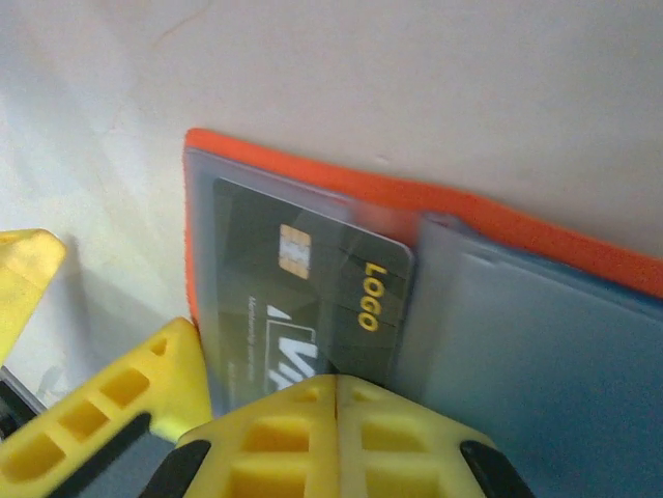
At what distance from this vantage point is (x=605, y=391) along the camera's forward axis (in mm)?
65

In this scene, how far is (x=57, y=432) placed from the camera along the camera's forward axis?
95 millimetres

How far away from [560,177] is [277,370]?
0.273 ft

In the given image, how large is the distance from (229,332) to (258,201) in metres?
0.044

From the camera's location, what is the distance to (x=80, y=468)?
0.089 metres

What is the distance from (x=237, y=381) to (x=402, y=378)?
58 millimetres

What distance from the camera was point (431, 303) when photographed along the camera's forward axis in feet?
0.259

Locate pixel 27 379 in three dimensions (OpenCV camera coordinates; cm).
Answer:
(-23.4, 10.0, 31.2)

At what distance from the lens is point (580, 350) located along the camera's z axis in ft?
0.213

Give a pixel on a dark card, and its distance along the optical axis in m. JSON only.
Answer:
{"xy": [311, 280], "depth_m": 0.095}

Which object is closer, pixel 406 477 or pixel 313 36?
pixel 406 477

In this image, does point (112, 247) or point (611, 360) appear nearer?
point (611, 360)

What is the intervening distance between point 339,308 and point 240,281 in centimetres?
3.2

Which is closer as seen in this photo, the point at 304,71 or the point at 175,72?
the point at 304,71

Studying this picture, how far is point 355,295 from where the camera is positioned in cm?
8.9

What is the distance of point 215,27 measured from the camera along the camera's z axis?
94mm

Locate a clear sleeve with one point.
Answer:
[202, 270]

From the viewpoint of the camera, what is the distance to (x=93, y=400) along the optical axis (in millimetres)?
102

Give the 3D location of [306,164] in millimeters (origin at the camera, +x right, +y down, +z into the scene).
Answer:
(-5, -19, 90)
